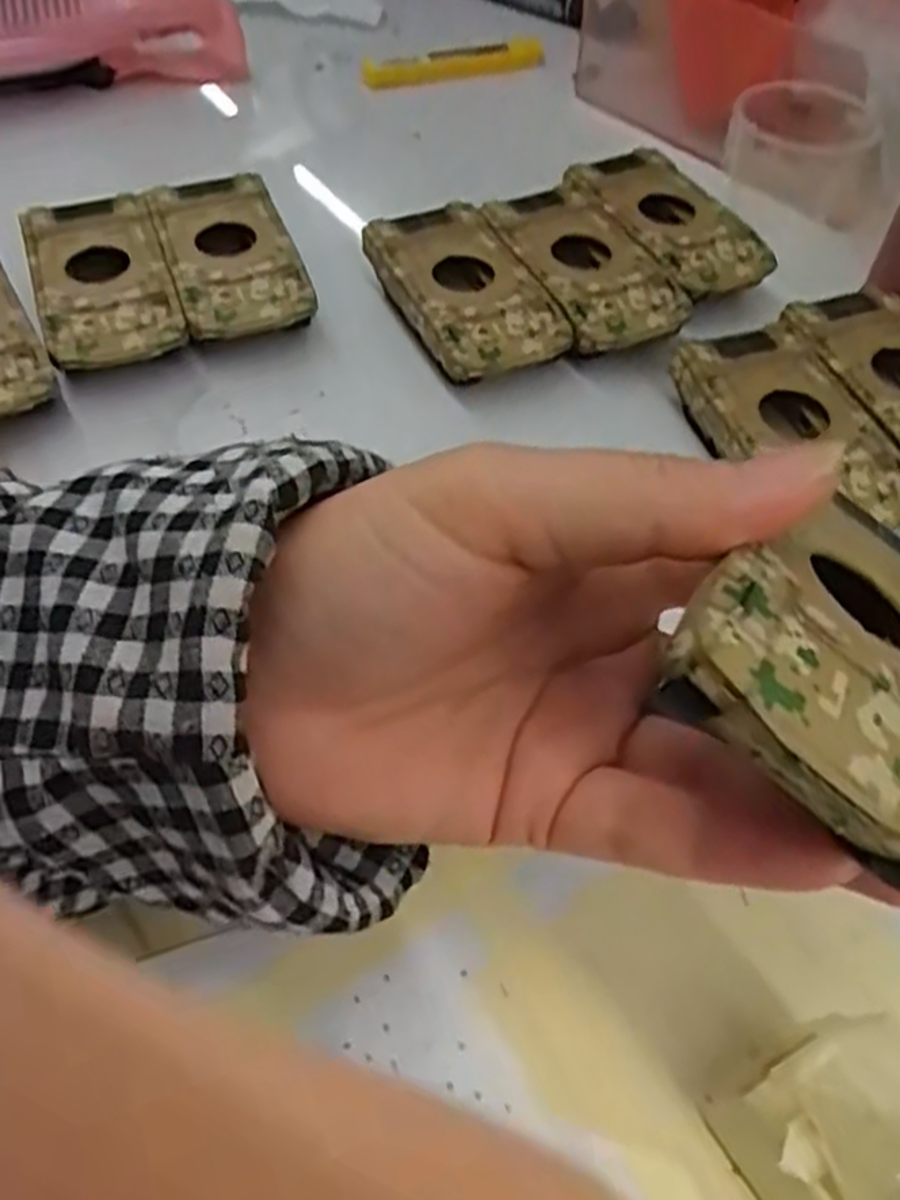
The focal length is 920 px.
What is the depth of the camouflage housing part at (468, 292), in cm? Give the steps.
Edge pixels: (407, 216), (522, 369)
Real span ≈ 7.5 cm
Apparent span = √((522 − 407)² + (369 − 216)²) = 191 px
Distance = focal length × real span ÷ apparent span = 920 × 7.5 ÷ 191 = 36.1 cm
